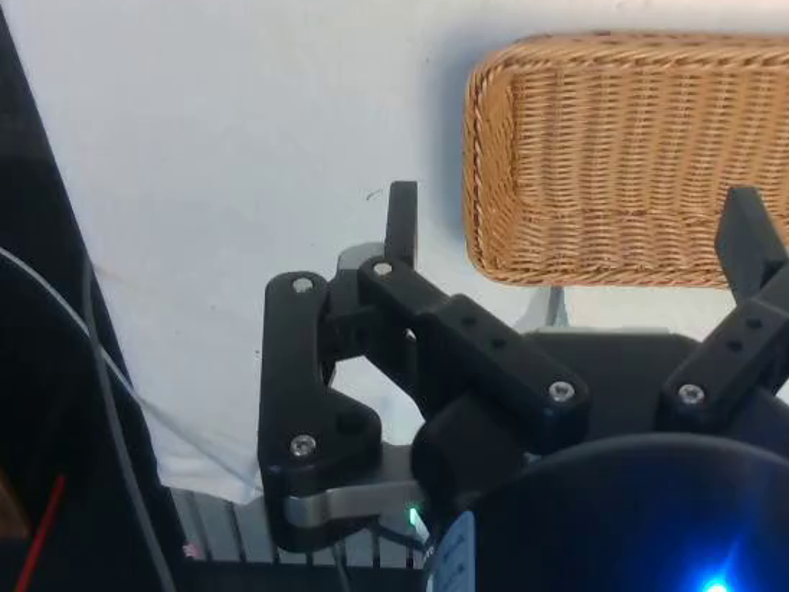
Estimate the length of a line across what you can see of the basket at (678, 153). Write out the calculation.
Actual size ~ 18.0 cm
Edges: (692, 33), (692, 285)
Size in the image = 285 - 33 = 252 px
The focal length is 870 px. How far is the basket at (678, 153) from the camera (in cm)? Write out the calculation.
Depth = focal length * actual size / size in the image = 870 * 18.0 / 252 = 62.1 cm
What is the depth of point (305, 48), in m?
0.58
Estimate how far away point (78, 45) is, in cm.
58.3
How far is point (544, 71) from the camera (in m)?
0.57
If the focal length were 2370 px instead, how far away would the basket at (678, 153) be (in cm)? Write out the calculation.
Depth = focal length * actual size / size in the image = 2370 * 18.0 / 252 = 169.3 cm
